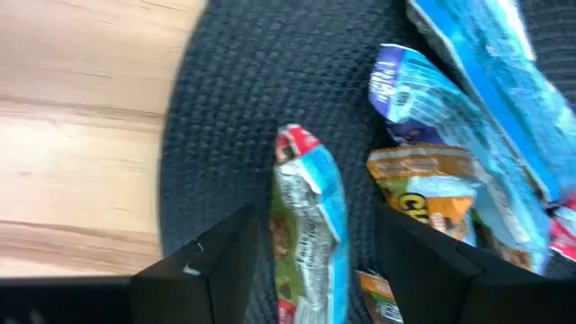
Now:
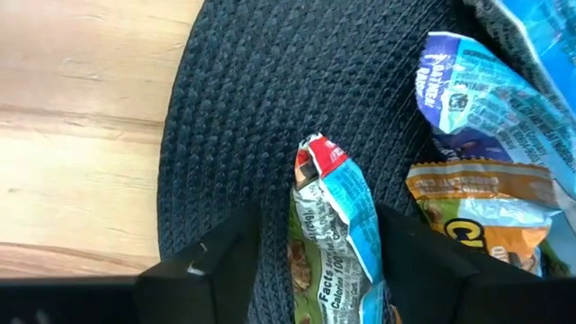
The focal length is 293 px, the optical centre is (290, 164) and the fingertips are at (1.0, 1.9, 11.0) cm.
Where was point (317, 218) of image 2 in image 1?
[294, 190]
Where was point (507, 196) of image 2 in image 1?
[443, 173]
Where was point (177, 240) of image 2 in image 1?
[175, 217]
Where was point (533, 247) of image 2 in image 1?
[462, 213]
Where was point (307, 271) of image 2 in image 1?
[286, 239]
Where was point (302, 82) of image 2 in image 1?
[283, 81]
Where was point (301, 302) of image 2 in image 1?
[281, 268]
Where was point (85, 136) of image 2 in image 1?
[93, 125]
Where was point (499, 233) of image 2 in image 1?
[437, 202]
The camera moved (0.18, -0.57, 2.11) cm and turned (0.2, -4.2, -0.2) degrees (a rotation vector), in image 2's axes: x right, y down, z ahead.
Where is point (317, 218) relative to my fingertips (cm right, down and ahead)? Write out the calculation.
In image 1: (294, 190)
Lens distortion: small
With the camera's turn undone = (294, 190) rotated by (-0.2, 4.2, 0.2) degrees = (315, 191)
Shift in y = 191 - 218 = -27 px
Pixels from centre = 191 - 164 = 27 px
Depth = (focal length * move down - pixels from centre * move ahead) / shift = (293 * (-0.57) - 27 * 2.11) / (-27) = (-167.01 - 56.97) / (-27) = -223.98 / (-27) = 8.3 cm
Right of the camera = (x - centre x) * depth / focal length = (317 - 290) * 8.3 / 293 = 0.8 cm
Down from the camera = (y - centre y) * depth / focal length = (218 - 164) * 8.3 / 293 = 1.5 cm
Offset = (right, down, depth) - fingertips = (0.8, 1.5, 8.3) - (1.0, 1.9, 11.0) = (-0.2, -0.4, -2.7) cm
Is that point where the fingertips would close? maybe
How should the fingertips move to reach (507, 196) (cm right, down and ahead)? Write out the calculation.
In image 1: (443, 173)
Lens distortion: small
With the camera's turn undone = (443, 173) rotated by (-0.2, 4.2, 0.2) degrees = (471, 175)
Shift in x = 471 - 507 = -36 px
Pixels from centre = 471 - 290 = 181 px
Depth = (focal length * move right - pixels from centre * move ahead) / shift = (293 * 0.18 - 181 * 2.11) / (-36) = (52.74 - 381.91) / (-36) = -329.17 / (-36) = 9.1 cm
Right of the camera = (x - centre x) * depth / focal length = (507 - 290) * 9.1 / 293 = 6.7 cm
Down from the camera = (y - centre y) * depth / focal length = (196 - 164) * 9.1 / 293 = 1.0 cm
Offset = (right, down, depth) - fingertips = (6.7, 1.0, 9.1) - (1.0, 1.9, 11.0) = (5.7, -0.9, -1.9) cm
Is that point where the fingertips would close? no
